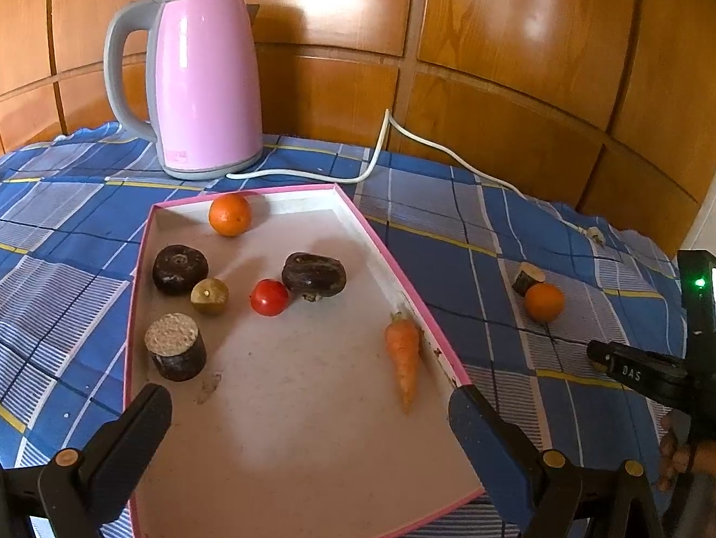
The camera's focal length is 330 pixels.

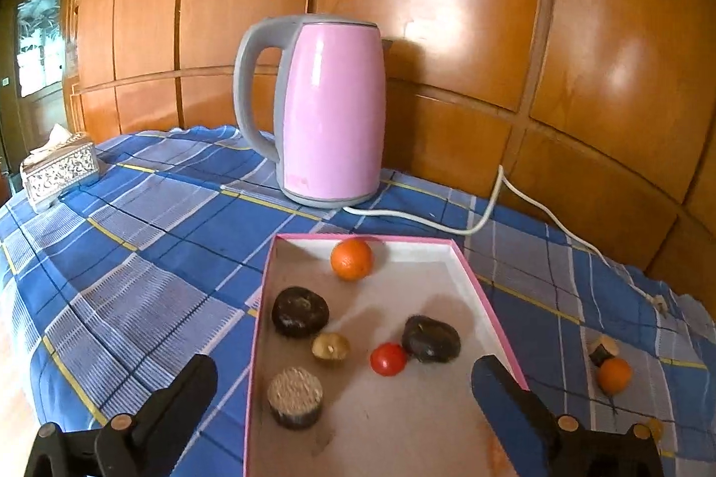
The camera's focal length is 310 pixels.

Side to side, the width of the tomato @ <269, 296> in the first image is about 0.027 m.
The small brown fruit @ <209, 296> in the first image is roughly 0.027 m across.
